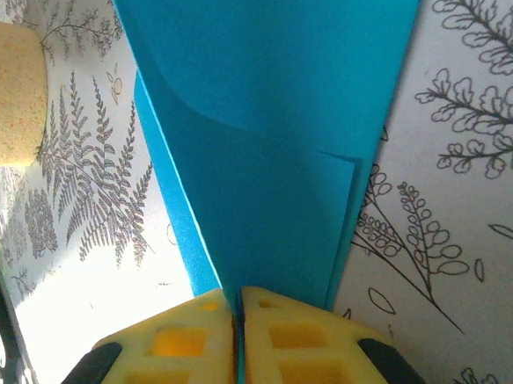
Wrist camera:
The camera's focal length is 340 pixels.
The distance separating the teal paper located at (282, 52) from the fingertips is 66 millimetres.
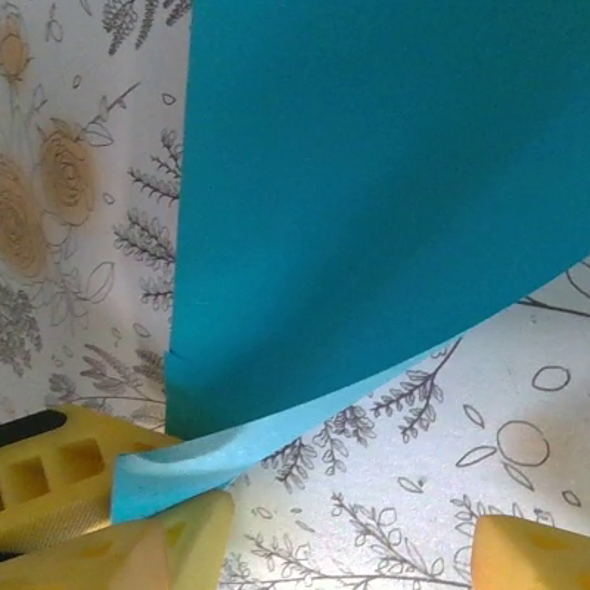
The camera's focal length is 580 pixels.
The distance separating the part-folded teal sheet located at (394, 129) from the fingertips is 70 millimetres.
